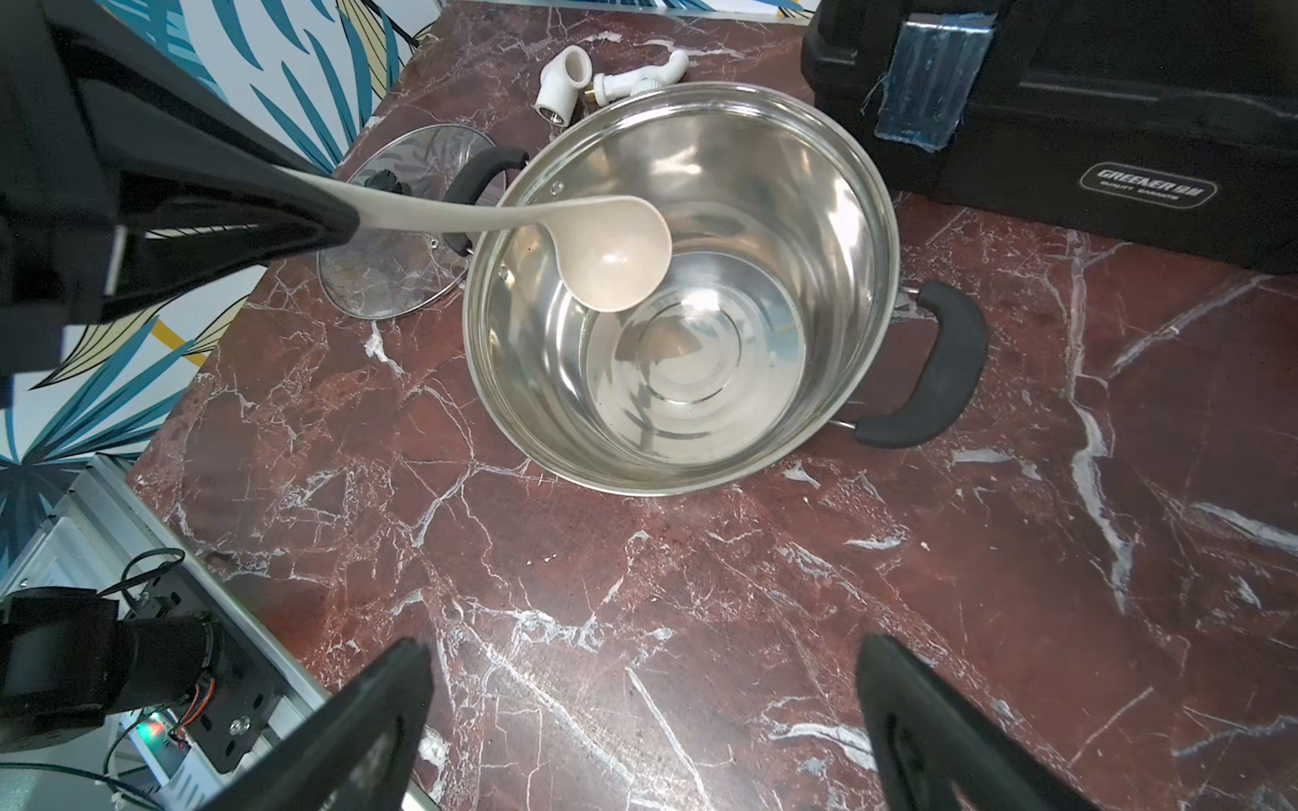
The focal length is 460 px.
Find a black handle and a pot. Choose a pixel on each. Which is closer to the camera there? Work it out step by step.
Black handle: at (953, 370), depth ≈ 20.5 cm
Pot: at (660, 398), depth ≈ 37.1 cm
Comparison: 20.5 < 37.1
Closer: black handle
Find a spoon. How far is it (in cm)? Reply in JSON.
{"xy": [610, 234], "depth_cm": 32.7}
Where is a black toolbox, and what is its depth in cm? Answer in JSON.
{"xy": [1129, 116], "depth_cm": 24.1}
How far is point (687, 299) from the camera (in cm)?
38.9
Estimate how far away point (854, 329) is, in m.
0.252
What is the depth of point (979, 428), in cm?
30.6
